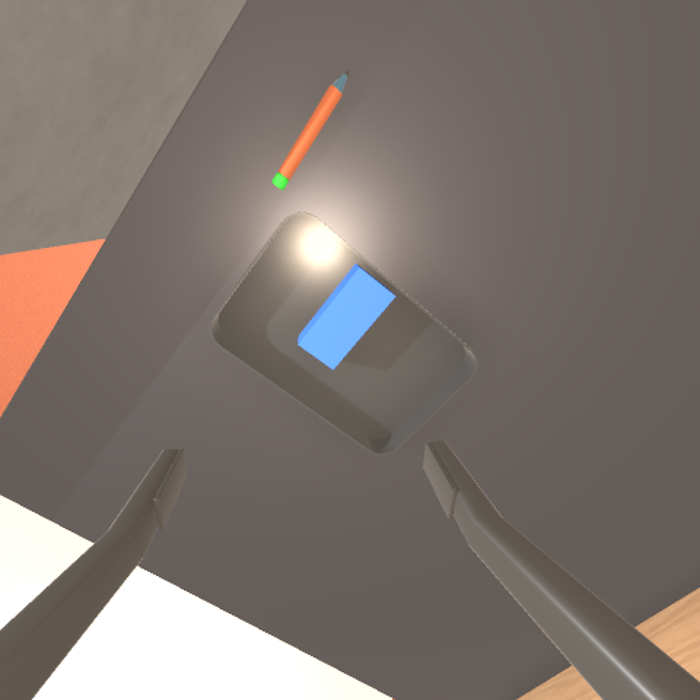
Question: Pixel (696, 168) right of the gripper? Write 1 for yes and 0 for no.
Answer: 1

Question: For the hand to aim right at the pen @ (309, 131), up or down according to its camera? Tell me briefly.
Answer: Direction: up.

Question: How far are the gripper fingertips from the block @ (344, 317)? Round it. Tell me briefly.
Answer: 8 inches, roughly.

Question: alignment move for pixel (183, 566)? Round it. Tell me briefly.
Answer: Go 6 inches to the left and 13 inches down.

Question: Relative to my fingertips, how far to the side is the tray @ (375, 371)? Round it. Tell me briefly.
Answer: From here, 3 inches to the right.

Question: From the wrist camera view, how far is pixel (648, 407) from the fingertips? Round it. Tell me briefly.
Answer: Estimated at 17 inches.

